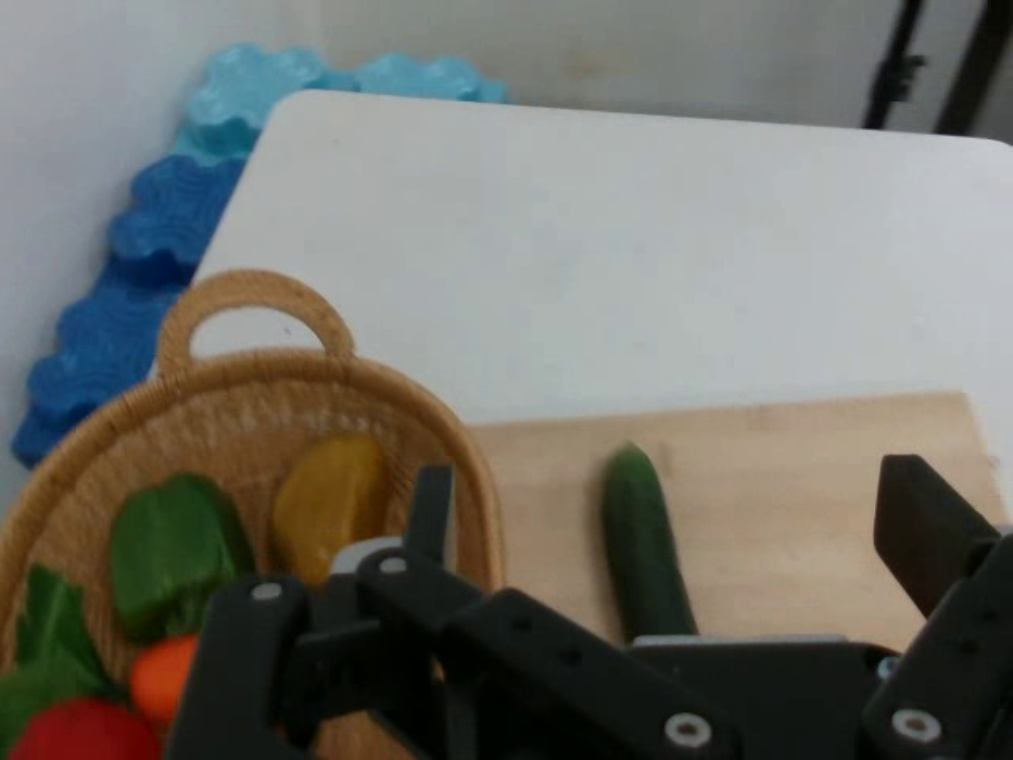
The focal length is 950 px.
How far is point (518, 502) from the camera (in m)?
0.569
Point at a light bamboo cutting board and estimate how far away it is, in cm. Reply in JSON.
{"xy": [762, 461], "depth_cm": 57.5}
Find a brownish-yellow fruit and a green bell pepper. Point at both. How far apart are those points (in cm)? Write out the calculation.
Brownish-yellow fruit: pixel (328, 509), depth: about 51.0 cm
Green bell pepper: pixel (170, 548), depth: about 49.0 cm
Offset across the image: about 7.8 cm
Depth offset = 51.0 - 49.0 = 2.0 cm
Total distance = sqrt(offset across the image^2 + depth offset^2) = sqrt(7.8^2 + 2.0^2) = 8.1 cm
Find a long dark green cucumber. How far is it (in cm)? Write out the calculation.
Location: (646, 542)
Edges: (605, 552), (672, 536)
Size in the image = sqrt((672 - 605)^2 + (552 - 536)^2) = 69 px
True size: about 3.8 cm
Distance from the camera = focal length * true size / size in the image = 950 * 3.8 / 69 = 52.3 cm
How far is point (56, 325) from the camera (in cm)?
77.7
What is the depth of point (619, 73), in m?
1.013
